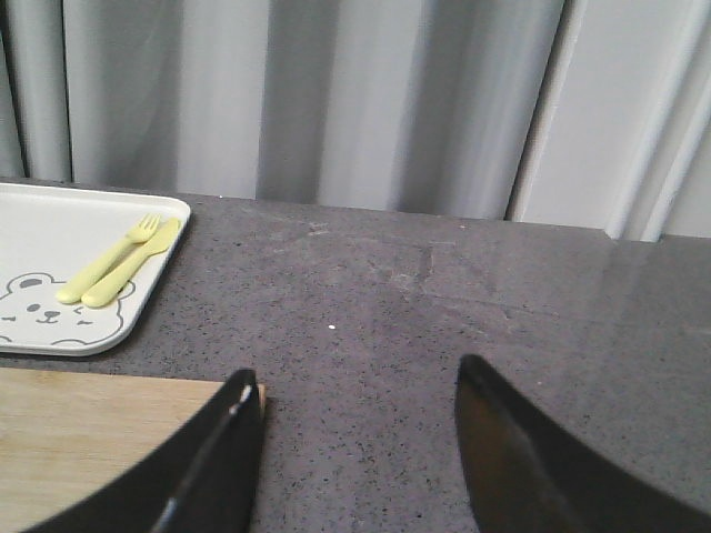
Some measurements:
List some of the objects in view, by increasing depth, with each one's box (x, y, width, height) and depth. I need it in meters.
wooden cutting board: [0, 369, 221, 163]; 0.330 m
white tray: [0, 183, 190, 173]; 0.548 m

